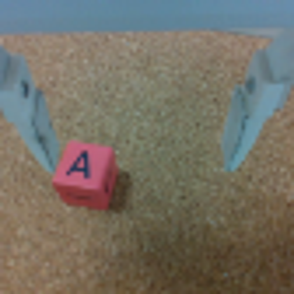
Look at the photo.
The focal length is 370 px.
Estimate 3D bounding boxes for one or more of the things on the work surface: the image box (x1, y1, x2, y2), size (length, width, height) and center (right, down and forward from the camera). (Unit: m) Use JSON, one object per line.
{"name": "red letter cube", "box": [52, 140, 119, 210], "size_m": [0.037, 0.036, 0.035], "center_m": [-0.043, 0.022, 0.271]}

